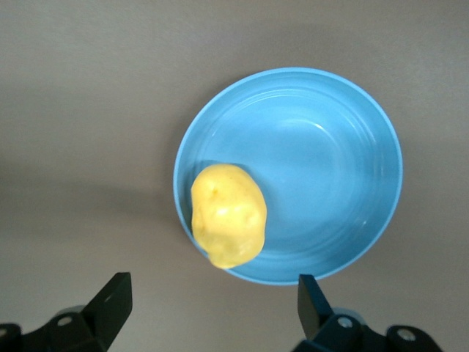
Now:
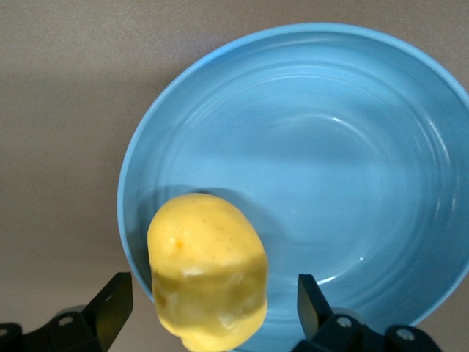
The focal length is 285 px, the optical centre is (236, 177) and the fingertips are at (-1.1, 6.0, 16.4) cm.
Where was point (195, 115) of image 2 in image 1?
[225, 115]
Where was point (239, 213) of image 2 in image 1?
[250, 177]
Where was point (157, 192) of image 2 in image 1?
[195, 164]
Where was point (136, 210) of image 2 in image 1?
[183, 174]
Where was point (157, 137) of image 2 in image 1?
[201, 128]
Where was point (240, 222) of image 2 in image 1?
[251, 182]
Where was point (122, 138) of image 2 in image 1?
[176, 128]
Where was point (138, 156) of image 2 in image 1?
[189, 139]
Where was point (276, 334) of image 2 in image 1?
[266, 267]
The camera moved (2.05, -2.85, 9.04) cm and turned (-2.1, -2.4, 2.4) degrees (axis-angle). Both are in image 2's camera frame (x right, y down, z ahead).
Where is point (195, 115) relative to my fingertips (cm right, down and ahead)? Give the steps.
In image 1: (225, 115)
Lens distortion: small
Without the rotation = (225, 115) rotated by (2.1, 2.4, -2.4) degrees = (234, 104)
Shift in x = 234 − 195 = 39 px
Pixels from centre = 234 − 236 = -2 px
Depth = (focal length × move right − pixels from centre × move ahead) / shift = (285 × 2.05 − (-2) × 9.04) / 39 = (584.25 − (-18.08)) / 39 = 602.33 / 39 = 15.4 cm
Right of the camera = (x − centre x) × depth / focal length = (195 − 236) × 15.4 / 285 = -2.2 cm
Down from the camera = (y − centre y) × depth / focal length = (115 − 177) × 15.4 / 285 = -3.4 cm
From the fingertips = (right, down, depth) − fingertips = (-2.2, -3.4, 15.4) − (-1.1, 6.0, 16.4) = (-1.1, -9.4, -1.0) cm
Between the fingers? no
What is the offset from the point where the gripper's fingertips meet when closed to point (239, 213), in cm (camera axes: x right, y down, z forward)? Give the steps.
In image 1: (250, 177)
Lens distortion: small
Without the rotation = (250, 177) rotated by (2.1, 2.4, -2.4) degrees = (262, 166)
Shift in y = 166 − 213 = -47 px
Pixels from centre = 166 − 177 = -11 px
Depth = (focal length × move down − pixels from centre × move ahead) / shift = (285 × (-2.85) − (-11) × 9.04) / (-47) = (-812.25 − (-99.44)) / (-47) = -712.81 / (-47) = 15.2 cm
Right of the camera = (x − centre x) × depth / focal length = (239 − 236) × 15.2 / 285 = 0.2 cm
Down from the camera = (y − centre y) × depth / focal length = (213 − 177) × 15.2 / 285 = 1.9 cm
From the fingertips = (right, down, depth) − fingertips = (0.2, 1.9, 15.2) − (-1.1, 6.0, 16.4) = (1.3, -4.1, -1.2) cm
Between the fingers? no
